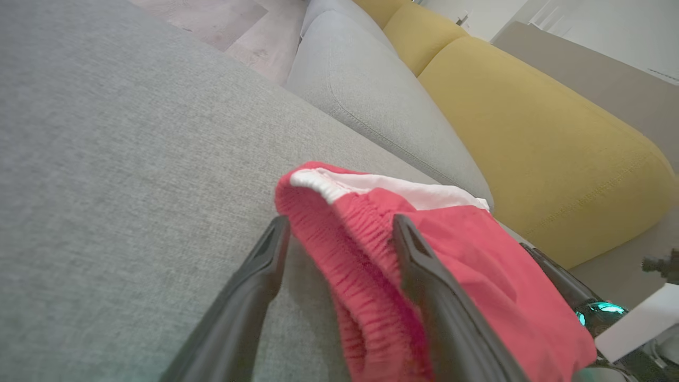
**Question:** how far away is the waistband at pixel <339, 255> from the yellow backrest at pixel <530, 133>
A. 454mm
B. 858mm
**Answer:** B. 858mm

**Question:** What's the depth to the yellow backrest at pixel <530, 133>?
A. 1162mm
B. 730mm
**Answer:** B. 730mm

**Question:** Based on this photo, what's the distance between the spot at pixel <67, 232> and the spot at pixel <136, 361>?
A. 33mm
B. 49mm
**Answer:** B. 49mm

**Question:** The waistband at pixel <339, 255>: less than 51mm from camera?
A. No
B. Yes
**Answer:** A. No

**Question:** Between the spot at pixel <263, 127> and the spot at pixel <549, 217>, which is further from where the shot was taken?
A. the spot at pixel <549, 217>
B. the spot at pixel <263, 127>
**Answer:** A. the spot at pixel <549, 217>

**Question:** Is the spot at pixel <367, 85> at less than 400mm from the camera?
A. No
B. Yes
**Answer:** A. No

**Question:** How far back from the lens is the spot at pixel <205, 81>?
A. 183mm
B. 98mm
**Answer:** A. 183mm

